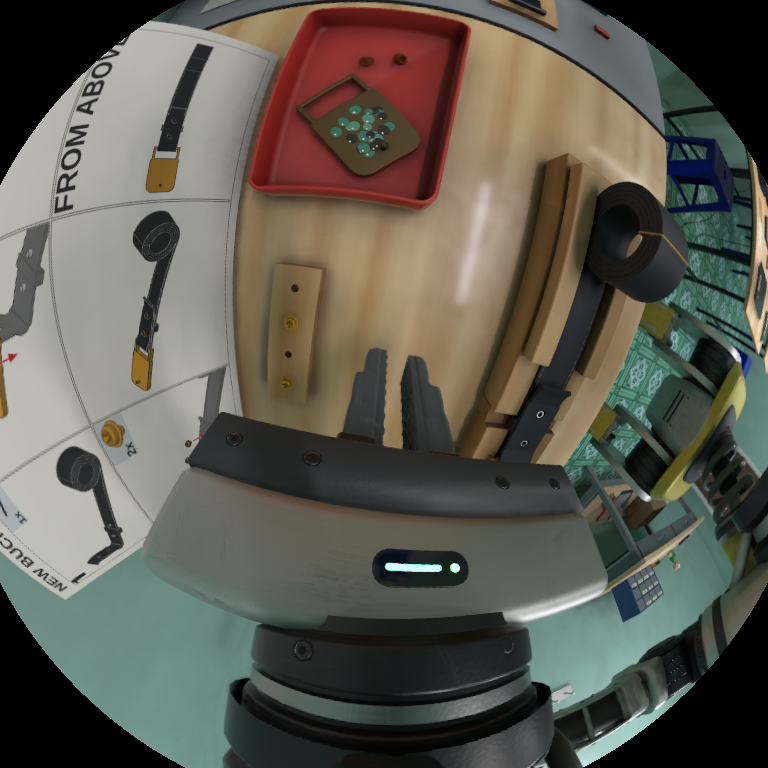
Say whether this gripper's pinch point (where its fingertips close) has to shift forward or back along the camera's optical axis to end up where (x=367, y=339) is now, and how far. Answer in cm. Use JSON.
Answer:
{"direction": "forward", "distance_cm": 4.8}

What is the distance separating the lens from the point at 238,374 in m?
0.216

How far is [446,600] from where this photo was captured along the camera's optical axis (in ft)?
0.114

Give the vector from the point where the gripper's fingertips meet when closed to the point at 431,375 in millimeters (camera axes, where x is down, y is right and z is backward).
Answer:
(3, 34, -63)

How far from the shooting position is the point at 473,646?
0.023 meters

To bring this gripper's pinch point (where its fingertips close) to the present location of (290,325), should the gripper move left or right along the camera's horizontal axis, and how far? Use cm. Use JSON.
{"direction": "left", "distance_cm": 7.4}

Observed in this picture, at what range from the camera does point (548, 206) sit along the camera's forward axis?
5.11 inches

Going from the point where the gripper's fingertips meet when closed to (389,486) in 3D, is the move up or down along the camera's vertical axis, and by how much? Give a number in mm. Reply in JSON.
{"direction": "down", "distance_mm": 33}

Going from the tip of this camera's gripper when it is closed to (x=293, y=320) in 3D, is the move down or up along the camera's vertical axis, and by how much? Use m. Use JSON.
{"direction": "up", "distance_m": 0.035}

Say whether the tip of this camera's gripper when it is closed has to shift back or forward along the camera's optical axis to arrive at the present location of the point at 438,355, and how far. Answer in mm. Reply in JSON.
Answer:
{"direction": "forward", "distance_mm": 54}

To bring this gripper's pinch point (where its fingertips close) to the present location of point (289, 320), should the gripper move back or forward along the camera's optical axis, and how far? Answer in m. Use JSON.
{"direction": "forward", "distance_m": 0.022}

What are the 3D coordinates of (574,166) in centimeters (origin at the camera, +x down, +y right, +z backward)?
(-14.4, 12.6, -9.5)

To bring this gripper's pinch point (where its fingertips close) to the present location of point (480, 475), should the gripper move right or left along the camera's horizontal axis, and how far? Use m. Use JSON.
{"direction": "right", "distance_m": 0.020}

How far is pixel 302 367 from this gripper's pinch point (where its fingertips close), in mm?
83

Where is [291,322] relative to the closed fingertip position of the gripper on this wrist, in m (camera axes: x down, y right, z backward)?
(-0.034, -0.072, -0.023)

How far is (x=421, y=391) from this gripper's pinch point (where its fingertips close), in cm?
4.0

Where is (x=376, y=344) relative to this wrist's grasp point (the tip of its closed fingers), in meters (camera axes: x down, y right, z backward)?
(-0.021, -0.012, -0.050)
